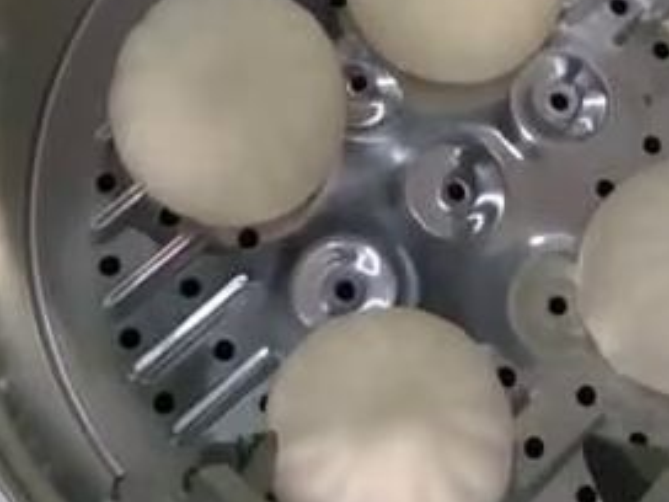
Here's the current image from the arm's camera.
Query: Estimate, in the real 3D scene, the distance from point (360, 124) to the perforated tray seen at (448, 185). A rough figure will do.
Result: It's about 38 millimeters.
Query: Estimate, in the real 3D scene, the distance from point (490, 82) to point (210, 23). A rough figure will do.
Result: It's about 102 millimeters.
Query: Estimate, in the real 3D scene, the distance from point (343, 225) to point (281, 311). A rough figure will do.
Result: It's about 36 millimeters.
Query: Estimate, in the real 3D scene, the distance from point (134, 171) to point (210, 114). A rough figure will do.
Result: It's about 32 millimeters.
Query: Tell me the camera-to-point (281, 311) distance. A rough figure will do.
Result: Its depth is about 270 millimeters.
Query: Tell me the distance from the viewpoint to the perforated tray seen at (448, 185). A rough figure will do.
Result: About 281 millimeters.
